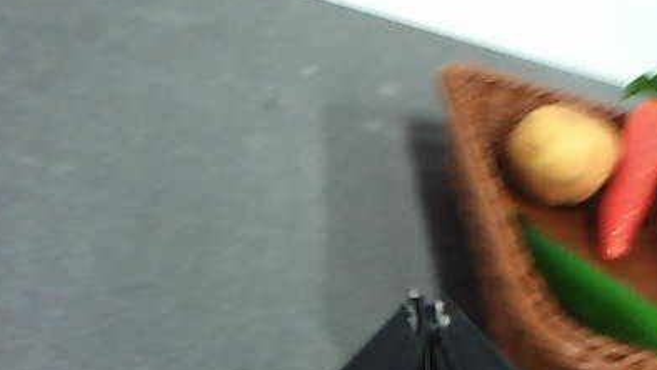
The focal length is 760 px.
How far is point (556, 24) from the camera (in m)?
0.801
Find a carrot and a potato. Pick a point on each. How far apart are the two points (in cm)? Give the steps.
Carrot: at (641, 175), depth ≈ 48.8 cm
Potato: at (561, 150), depth ≈ 45.7 cm
Offset in the image plane ≈ 5.9 cm
Depth offset = 48.8 - 45.7 = 3.1 cm
Total distance = √(offset in the image plane² + depth offset²) = √(5.9² + 3.1²) = 6.7 cm
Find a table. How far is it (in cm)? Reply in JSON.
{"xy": [134, 185], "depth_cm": 37.7}
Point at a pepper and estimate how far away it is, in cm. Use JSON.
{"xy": [616, 304], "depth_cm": 36.8}
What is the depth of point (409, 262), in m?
0.404
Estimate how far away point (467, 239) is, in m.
0.444
